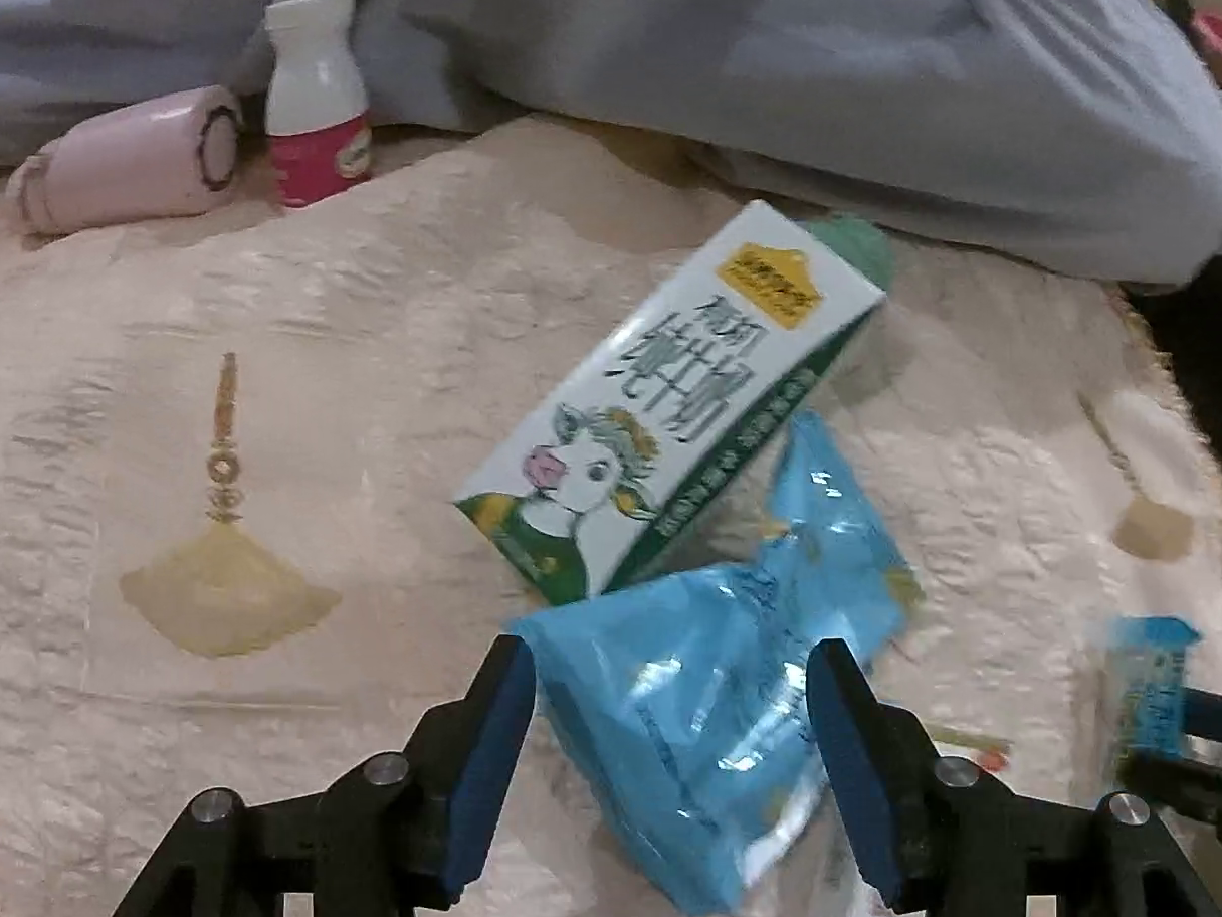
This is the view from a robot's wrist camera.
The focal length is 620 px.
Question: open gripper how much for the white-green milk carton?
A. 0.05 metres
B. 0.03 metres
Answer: A

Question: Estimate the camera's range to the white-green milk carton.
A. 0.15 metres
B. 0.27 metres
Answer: A

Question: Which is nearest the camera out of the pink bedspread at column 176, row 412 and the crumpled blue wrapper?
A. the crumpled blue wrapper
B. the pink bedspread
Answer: A

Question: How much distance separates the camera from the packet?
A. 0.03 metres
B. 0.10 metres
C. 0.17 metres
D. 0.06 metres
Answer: C

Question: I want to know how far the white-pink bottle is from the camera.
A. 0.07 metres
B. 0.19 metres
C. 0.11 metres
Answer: B

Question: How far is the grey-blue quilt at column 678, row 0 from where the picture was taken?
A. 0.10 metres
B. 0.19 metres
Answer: B

